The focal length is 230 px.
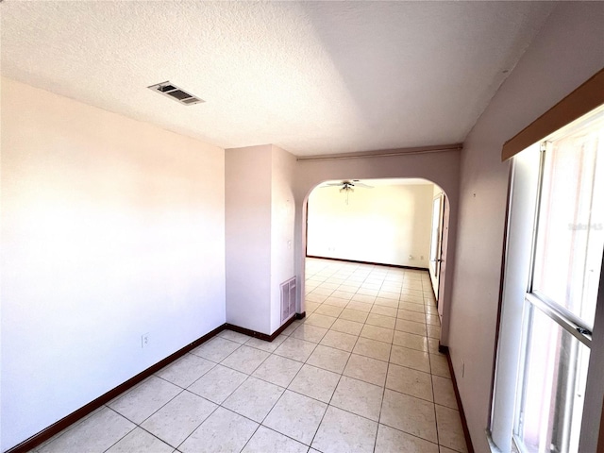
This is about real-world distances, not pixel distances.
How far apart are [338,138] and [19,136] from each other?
241cm

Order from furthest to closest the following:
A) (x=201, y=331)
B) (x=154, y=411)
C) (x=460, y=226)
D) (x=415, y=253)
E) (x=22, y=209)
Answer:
1. (x=415, y=253)
2. (x=201, y=331)
3. (x=460, y=226)
4. (x=154, y=411)
5. (x=22, y=209)

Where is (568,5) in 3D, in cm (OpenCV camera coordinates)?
(88, -73, 77)

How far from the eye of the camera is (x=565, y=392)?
0.87 meters

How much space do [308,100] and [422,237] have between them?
18.3 feet

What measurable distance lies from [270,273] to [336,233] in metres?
4.61

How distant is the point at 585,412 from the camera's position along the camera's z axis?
62cm

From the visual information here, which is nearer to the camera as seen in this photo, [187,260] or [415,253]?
[187,260]

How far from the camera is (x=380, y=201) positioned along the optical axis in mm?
6488

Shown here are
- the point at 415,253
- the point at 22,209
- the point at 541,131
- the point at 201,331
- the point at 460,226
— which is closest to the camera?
the point at 541,131

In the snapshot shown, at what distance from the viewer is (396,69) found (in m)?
1.25

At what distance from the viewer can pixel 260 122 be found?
6.75 ft

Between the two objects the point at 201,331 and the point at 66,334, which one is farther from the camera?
the point at 201,331

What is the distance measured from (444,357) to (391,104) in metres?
2.72

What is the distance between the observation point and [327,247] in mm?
7387

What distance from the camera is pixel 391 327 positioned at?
10.7 feet

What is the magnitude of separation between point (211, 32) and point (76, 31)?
0.59 m

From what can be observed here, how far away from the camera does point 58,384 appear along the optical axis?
1668 millimetres

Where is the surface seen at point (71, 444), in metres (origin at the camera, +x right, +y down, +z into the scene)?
(-1.58, 1.49, 1.59)

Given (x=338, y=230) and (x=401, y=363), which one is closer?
(x=401, y=363)

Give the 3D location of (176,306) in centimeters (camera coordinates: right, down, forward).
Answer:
(-135, 86, 251)

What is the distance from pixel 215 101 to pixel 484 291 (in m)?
2.21

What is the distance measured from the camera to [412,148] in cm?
275
